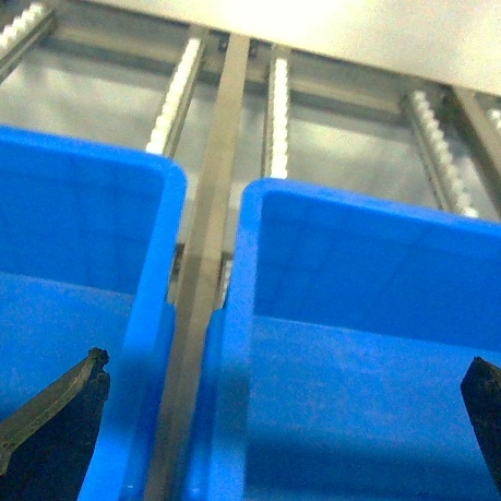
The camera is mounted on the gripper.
(1) How much more forward travel do the fingers need to be level with the blue box at 34,240?
Solution: about 0.244 m
(2) Is the blue box at 34,240 leftward or rightward of the gripper?
Solution: left
